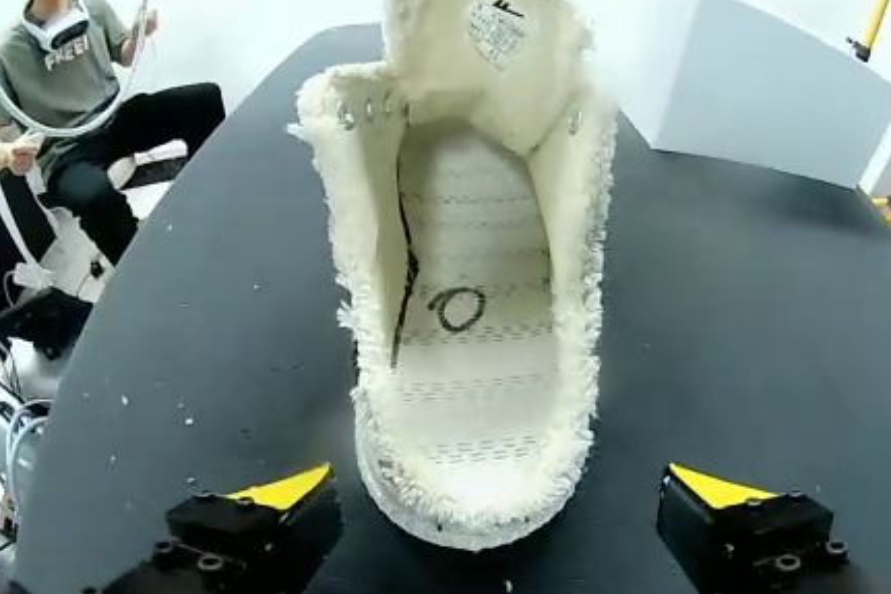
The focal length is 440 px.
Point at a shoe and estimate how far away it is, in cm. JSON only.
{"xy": [457, 212], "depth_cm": 22.3}
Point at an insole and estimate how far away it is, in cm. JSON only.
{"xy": [476, 352], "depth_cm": 16.5}
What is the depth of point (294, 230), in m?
0.215
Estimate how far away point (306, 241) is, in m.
0.210
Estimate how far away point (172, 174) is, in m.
1.388
